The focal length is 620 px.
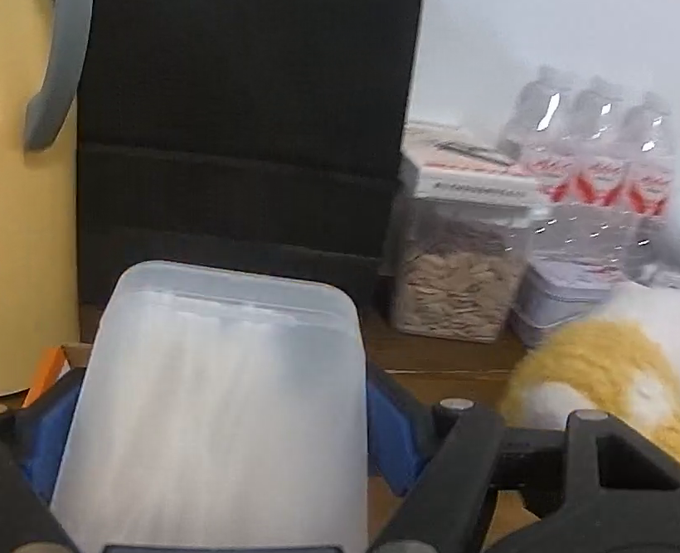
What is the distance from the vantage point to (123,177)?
16.98 inches

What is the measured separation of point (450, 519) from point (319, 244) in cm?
40.1

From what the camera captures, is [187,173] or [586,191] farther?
[586,191]

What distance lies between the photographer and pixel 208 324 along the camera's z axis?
13.2cm

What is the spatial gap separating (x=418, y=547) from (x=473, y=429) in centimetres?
3.5

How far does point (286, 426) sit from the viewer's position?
0.123 meters

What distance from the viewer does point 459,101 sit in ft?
1.823

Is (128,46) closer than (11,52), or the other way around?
(11,52)

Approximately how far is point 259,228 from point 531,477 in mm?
379

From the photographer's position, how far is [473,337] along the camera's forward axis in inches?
20.08

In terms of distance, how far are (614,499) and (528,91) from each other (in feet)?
1.765

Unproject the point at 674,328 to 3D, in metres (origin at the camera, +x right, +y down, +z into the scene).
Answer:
(0.122, 0.021, 0.201)

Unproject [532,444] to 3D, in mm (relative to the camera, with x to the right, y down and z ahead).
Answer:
(33, 29, 99)

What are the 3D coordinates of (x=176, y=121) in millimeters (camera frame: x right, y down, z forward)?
(-116, -111, 423)

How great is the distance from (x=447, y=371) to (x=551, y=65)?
312 mm

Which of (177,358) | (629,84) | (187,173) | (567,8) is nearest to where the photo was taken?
(177,358)

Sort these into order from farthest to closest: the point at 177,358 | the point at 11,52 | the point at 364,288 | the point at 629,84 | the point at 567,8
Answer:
the point at 629,84
the point at 567,8
the point at 364,288
the point at 11,52
the point at 177,358

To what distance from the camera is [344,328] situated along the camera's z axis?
14.0cm

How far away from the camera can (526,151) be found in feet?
1.781

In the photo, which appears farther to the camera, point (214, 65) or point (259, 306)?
point (214, 65)

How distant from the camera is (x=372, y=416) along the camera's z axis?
0.434 feet

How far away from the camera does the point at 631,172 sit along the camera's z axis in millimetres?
561

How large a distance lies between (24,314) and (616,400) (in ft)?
1.009
